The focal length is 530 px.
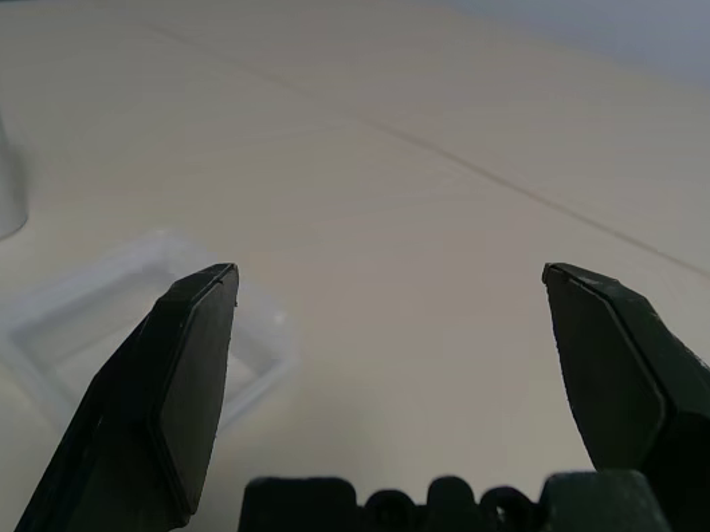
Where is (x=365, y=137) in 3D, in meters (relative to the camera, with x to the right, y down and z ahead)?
(0.011, -0.129, 0.527)

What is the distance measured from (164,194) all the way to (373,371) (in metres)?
0.218

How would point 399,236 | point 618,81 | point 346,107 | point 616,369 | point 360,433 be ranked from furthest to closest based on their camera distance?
point 618,81, point 346,107, point 399,236, point 360,433, point 616,369

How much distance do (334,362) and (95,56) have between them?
0.521 metres

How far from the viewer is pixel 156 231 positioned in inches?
14.32

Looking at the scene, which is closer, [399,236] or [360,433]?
[360,433]

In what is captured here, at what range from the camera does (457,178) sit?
1.591 feet

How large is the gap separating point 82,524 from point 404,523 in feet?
0.127

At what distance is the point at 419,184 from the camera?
46.6 centimetres

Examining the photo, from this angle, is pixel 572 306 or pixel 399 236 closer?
pixel 572 306

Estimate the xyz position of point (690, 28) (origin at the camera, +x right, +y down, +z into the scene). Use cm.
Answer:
(53.1, -37.6, 82.4)

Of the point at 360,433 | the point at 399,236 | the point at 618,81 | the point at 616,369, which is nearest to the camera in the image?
the point at 616,369

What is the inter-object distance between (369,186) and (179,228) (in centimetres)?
16.4

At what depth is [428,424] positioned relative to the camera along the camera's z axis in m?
0.273

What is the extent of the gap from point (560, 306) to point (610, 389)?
0.026m

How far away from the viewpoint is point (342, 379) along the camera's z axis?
0.944 ft

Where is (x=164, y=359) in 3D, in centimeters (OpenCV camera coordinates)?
(-3.1, 1.5, 8.5)

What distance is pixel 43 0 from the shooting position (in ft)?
2.520

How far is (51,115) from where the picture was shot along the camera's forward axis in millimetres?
476

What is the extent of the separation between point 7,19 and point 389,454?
0.759 meters

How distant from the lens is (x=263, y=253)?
0.360 m

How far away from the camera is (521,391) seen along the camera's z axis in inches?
11.74

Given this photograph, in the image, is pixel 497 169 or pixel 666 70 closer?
pixel 497 169
